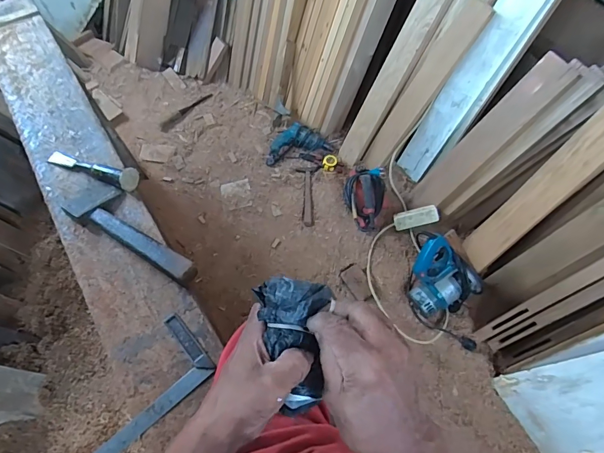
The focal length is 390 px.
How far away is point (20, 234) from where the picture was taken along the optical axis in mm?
1356

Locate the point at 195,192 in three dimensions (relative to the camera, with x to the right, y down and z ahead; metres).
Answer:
(-0.451, -0.144, 1.655)

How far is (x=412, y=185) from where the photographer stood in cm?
163.4

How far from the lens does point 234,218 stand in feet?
5.165

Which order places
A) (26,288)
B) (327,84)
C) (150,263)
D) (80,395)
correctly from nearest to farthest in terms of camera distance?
(150,263)
(80,395)
(26,288)
(327,84)

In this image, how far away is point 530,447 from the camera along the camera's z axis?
1.168 m

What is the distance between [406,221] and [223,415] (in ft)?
4.190

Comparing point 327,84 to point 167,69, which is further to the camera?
point 167,69

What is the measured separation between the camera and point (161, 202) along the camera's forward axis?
155.9 centimetres

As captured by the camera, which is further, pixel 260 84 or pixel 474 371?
pixel 260 84

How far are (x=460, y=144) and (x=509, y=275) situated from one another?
49.2 centimetres

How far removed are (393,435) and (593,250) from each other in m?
1.088

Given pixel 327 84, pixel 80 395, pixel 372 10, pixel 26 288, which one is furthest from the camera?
pixel 327 84

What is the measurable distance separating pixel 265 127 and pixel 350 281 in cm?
83.7

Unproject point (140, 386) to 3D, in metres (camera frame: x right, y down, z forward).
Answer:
(-0.272, 0.268, 0.657)

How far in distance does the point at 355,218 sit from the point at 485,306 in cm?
55.5

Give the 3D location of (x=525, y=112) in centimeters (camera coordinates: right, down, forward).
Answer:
(69.1, -35.1, 122.8)

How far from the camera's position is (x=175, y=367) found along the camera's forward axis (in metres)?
0.672

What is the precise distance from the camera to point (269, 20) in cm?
165.1

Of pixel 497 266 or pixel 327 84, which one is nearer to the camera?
pixel 497 266

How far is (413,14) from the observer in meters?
1.332

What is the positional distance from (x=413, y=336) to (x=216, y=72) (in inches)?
58.48

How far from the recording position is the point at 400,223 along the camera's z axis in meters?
1.508
